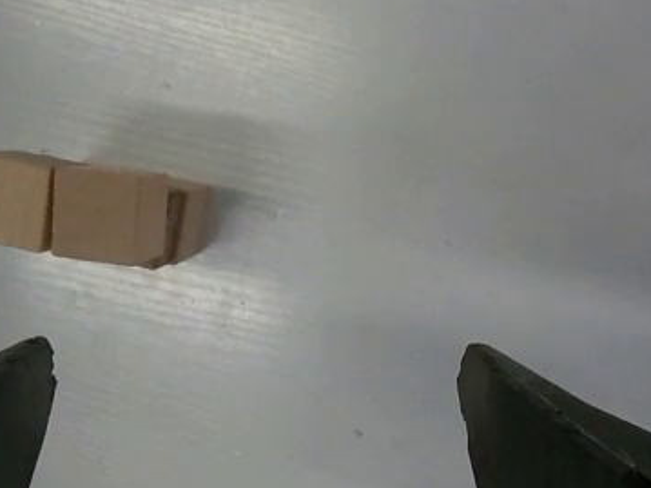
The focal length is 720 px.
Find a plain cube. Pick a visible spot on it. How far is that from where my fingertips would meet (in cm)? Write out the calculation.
Where the fingertips would meet: at (253, 360), depth ≈ 14.9 cm
Plain cube: at (109, 213), depth ≈ 23.5 cm
Ahead = object depth - fingertip depth = 23.5 - 14.9 = 8.6 cm
Right of the fingertips ≈ -5.0 cm
Down from the fingertips ≈ -3.8 cm
Total distance = √(ahead² + right² + down²) = √(8.6² + (-5.0)² + (-3.8)²) = 10.6 cm
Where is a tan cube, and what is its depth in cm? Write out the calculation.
Location: (8, 195)
Edge pixels: (3, 243), (22, 152)
Apparent size = √((22 - 3)² + (243 - 152)²) = 93 px
Actual size ≈ 3.2 cm
Depth = focal length · actual size / apparent size = 720 · 3.2 / 93 = 24.8 cm
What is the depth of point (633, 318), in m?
0.278
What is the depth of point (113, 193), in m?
0.233
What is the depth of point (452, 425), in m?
0.301
